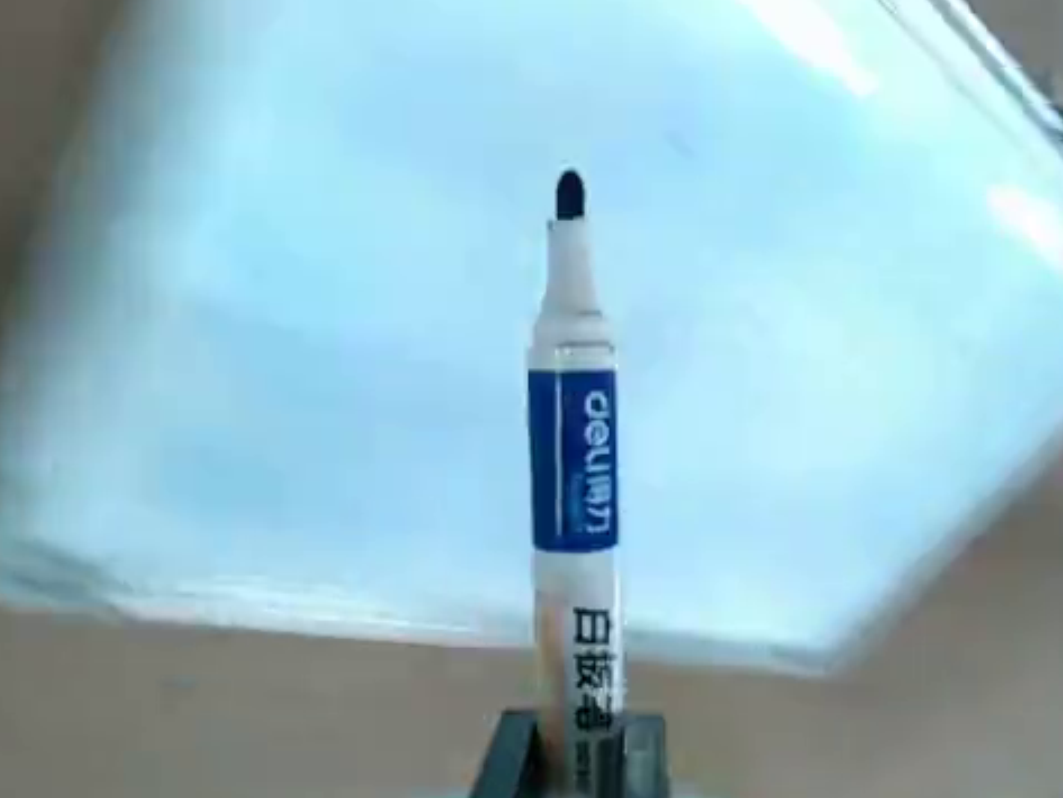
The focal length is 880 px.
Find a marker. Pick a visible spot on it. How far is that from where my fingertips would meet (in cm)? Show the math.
Where the fingertips would meet: pixel (584, 758), depth ≈ 15.6 cm
Marker: pixel (569, 360), depth ≈ 12.4 cm
Forward = object depth − fingertip depth = 12.4 − 15.6 = -3.2 cm
Right of the fingertips ≈ 0.0 cm
Down from the fingertips ≈ -6.7 cm
Distance = √(forward² + right² + down²) = √((-3.2)² + 0.0² + (-6.7)²) = 7.4 cm
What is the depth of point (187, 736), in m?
0.369
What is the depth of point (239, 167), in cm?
21.6
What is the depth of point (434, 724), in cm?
45.1
